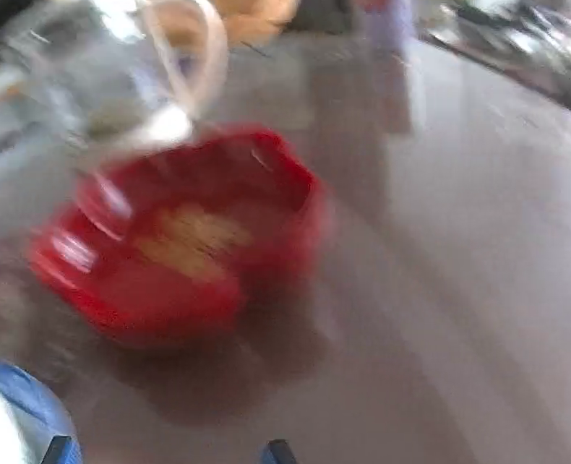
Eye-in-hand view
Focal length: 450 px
Along the camera's viewing axis, the point at [105, 175] is 32 cm out.
Out of the point at [461, 59] and the point at [76, 54], the one further from the camera is the point at [461, 59].
Between the point at [540, 365] and the point at [453, 268], the one more in the foreground is the point at [540, 365].
The point at [148, 342] sits 21 cm from the camera.
Measured from the camera, the point at [227, 328] is 26 cm away.
The distance of the point at [105, 175] from the point at [148, 342] is about 16 cm.
